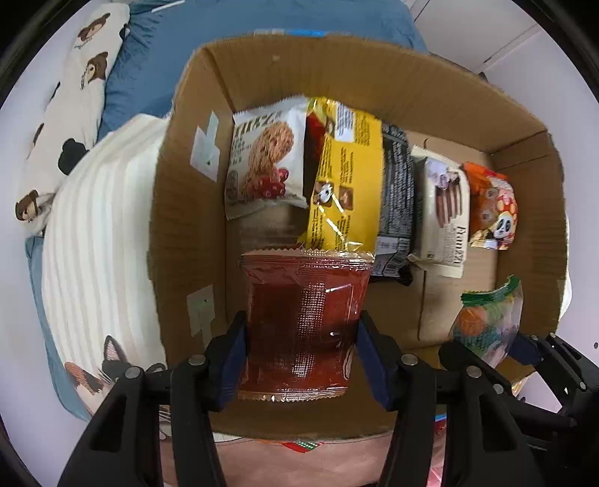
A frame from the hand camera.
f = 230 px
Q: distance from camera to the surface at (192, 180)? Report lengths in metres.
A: 0.126 m or so.
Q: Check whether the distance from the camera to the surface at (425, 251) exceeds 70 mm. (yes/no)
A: Yes
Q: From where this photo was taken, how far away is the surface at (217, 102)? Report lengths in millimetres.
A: I'd say 134 mm.
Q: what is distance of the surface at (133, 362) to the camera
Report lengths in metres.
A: Its depth is about 0.170 m.
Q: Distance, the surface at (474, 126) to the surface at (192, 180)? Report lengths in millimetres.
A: I'd say 249 mm.
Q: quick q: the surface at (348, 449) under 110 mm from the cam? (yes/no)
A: No
